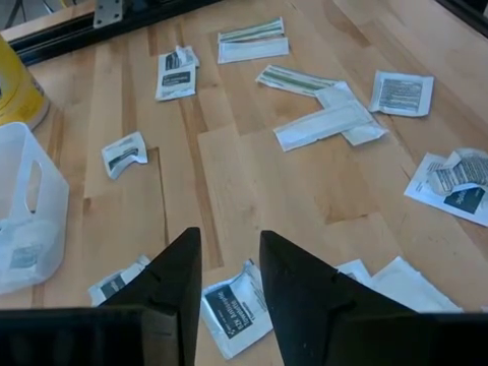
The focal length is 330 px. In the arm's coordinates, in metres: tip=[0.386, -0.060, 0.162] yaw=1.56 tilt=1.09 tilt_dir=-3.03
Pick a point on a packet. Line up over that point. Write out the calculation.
Packet: pixel (233, 311)
Where the gripper would land: (270, 361)
Error right in the picture ≈ -0.023 m
Error up in the picture ≈ 0.034 m
Picture right, in the arm's axes = (cos(yaw), sin(yaw)) = (cos(1.56), sin(1.56)) = (0.011, 1.000)
Picture up, in the arm's axes = (-sin(yaw), cos(yaw)) = (-1.000, 0.011)
Move = error right · picture right + error up · picture up = -0.023 · (0.011, 1.000) + 0.034 · (-1.000, 0.011) = (-0.034, -0.023) m
Goal = tip + move = (0.386, -0.060) + (-0.034, -0.023) = (0.352, -0.083) m
Distance to move = √((-0.034)² + (-0.023)²) = 0.041 m
Lined up before the move (within 0.02 m)? 0.041 ≥ 0.02, so no
